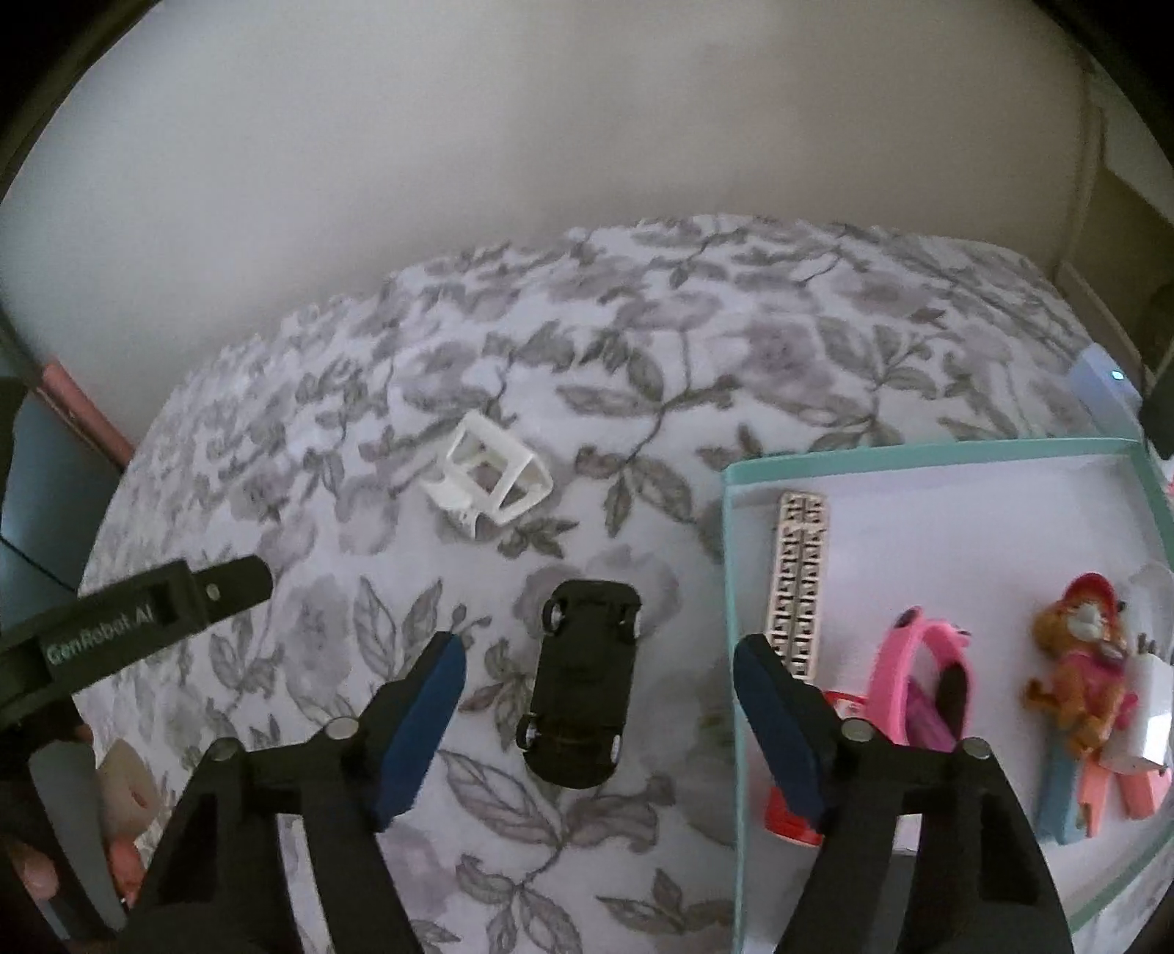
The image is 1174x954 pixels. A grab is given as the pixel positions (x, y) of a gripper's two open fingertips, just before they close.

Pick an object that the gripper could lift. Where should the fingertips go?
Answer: [[430, 528], [538, 442]]

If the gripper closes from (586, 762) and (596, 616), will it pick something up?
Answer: No

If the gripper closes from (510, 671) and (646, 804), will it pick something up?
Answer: Yes

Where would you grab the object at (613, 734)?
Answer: [[522, 674], [667, 699]]

